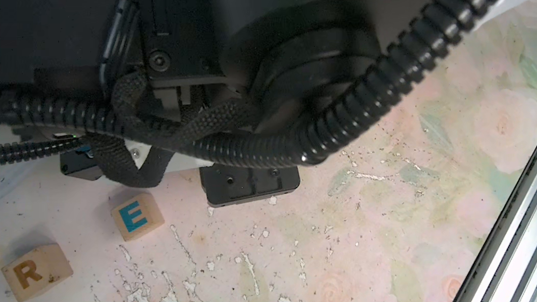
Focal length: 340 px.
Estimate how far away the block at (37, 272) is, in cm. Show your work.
Physical size ~ 3.2 cm
Opposite edges: (27, 253), (47, 290)
Size in pixels = sqrt((47 - 27)**2 + (290 - 253)**2) = 42 px
Depth = focal length * physical size / size in pixels = 340 * 3.2 / 42 = 25.9 cm
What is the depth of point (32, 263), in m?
0.272
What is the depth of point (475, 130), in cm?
39.3
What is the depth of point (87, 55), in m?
0.107
